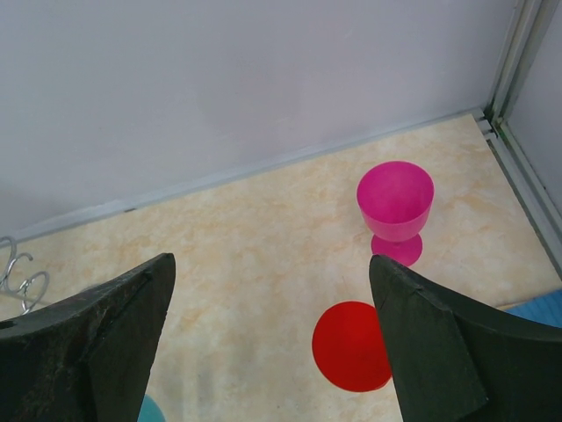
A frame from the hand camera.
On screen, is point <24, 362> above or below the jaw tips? below
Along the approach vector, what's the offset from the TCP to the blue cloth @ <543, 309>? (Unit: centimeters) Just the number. 9.7
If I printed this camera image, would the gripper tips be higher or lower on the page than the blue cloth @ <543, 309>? higher
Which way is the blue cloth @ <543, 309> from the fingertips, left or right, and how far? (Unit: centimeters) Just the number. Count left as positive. -32.7
